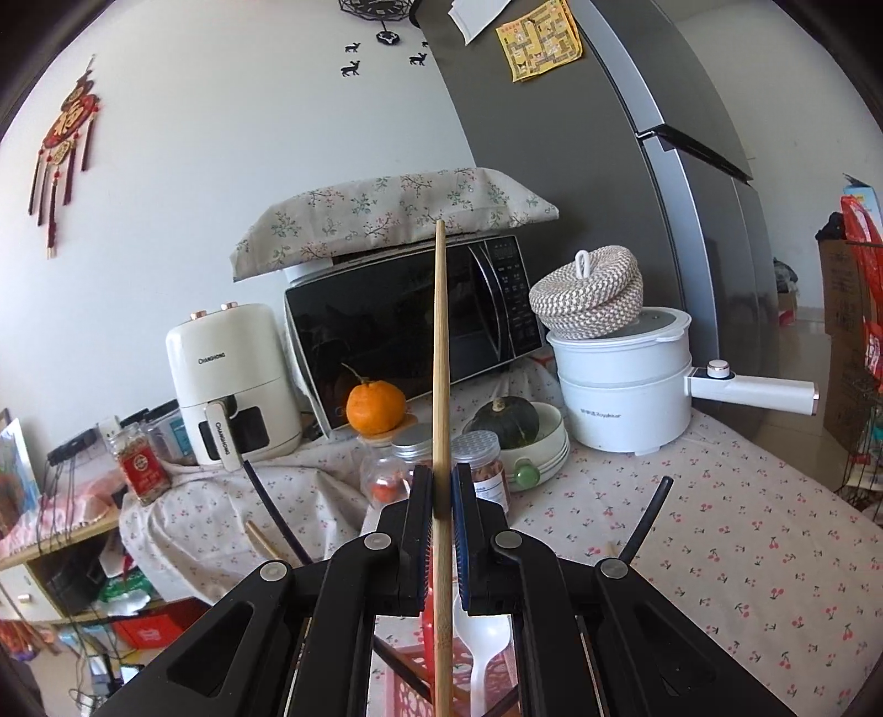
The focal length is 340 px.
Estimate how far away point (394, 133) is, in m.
0.779
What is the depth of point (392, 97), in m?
0.753
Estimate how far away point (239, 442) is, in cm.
51.0
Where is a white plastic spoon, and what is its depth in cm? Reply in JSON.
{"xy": [485, 636], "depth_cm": 14.9}
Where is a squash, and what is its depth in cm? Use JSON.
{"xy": [375, 404], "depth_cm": 43.1}
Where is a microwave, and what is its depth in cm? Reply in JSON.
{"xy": [360, 315], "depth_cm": 52.2}
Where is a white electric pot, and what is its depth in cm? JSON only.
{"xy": [629, 384], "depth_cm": 39.4}
